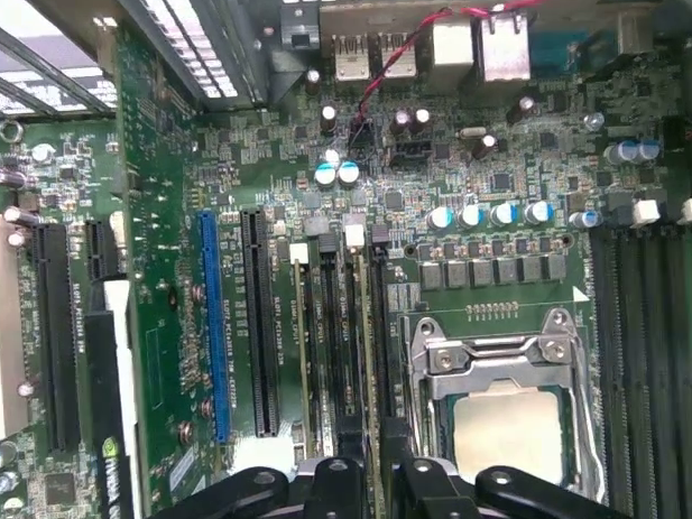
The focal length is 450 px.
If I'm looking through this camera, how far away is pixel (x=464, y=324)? 18.4 cm
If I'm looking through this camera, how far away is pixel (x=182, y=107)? 15.6 cm
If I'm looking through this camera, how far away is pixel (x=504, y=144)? 18.6 cm
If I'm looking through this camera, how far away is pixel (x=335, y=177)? 18.3 cm
